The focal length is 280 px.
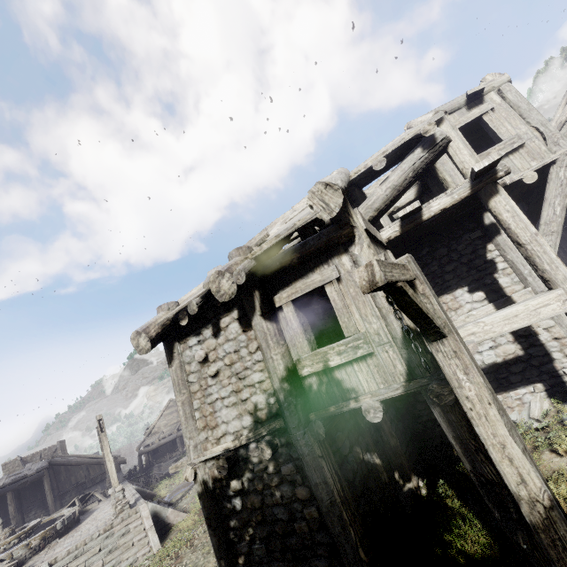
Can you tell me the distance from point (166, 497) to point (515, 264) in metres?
23.6

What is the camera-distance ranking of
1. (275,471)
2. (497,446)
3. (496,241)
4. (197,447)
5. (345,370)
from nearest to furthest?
(497,446) → (345,370) → (275,471) → (197,447) → (496,241)

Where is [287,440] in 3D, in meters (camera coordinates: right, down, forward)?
(0.07, 2.73, 4.92)

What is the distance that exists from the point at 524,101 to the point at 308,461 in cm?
1002

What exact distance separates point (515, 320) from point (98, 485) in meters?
35.4

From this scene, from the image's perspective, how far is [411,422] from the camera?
27.4 ft

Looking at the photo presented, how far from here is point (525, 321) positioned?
5.40 m

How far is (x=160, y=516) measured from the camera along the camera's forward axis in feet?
44.9

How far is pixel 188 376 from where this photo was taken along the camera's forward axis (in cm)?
630

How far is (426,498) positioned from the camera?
6.79 metres

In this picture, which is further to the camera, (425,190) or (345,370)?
(425,190)

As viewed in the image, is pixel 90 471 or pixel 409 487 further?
pixel 90 471

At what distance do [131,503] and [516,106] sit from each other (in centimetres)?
2287

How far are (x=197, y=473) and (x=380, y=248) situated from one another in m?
5.95

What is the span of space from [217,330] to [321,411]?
2.64 metres

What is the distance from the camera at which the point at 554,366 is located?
6859 millimetres

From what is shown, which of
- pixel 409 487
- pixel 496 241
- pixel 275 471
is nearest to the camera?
pixel 275 471

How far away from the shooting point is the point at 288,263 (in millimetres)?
5219

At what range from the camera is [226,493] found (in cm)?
546

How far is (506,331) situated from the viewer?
218 inches

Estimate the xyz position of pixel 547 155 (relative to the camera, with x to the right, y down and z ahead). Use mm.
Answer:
(6719, -3253, 7203)

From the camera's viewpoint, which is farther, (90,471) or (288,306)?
(90,471)

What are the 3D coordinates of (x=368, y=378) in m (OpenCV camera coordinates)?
(1.35, 1.50, 4.47)
